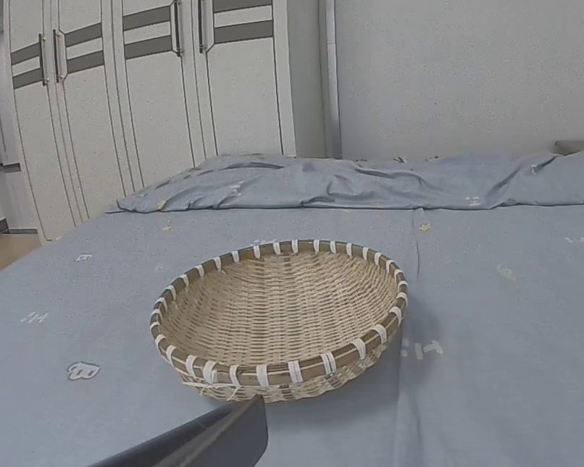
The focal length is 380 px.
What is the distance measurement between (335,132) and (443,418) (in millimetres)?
1727

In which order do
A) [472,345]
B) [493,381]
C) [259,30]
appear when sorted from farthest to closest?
[259,30] > [472,345] > [493,381]

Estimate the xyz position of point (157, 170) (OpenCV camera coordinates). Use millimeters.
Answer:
(-589, -262, 1682)

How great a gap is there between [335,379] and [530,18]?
6.277ft

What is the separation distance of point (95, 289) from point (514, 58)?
73.67 inches

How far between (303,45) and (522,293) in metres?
1.397

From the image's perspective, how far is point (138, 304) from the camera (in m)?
0.607

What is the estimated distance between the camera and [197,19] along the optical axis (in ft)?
4.567

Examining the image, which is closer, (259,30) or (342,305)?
(342,305)

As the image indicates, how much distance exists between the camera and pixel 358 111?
1.831 m

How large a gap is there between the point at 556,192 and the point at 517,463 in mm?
749

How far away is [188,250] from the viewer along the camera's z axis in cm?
79.0

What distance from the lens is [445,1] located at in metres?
1.510

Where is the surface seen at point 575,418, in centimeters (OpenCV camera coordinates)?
(23.6, 17.4, 25.0)

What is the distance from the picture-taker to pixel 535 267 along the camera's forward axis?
49.8 cm

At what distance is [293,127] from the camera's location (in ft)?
4.724

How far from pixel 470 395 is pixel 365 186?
0.671m

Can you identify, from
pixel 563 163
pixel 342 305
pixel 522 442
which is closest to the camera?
pixel 522 442

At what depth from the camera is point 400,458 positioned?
0.899 feet

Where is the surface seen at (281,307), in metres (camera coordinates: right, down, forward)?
(-0.017, 0.100, 0.529)

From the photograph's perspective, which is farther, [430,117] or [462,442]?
[430,117]

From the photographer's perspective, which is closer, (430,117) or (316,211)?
(316,211)

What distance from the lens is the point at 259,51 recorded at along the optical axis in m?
1.370
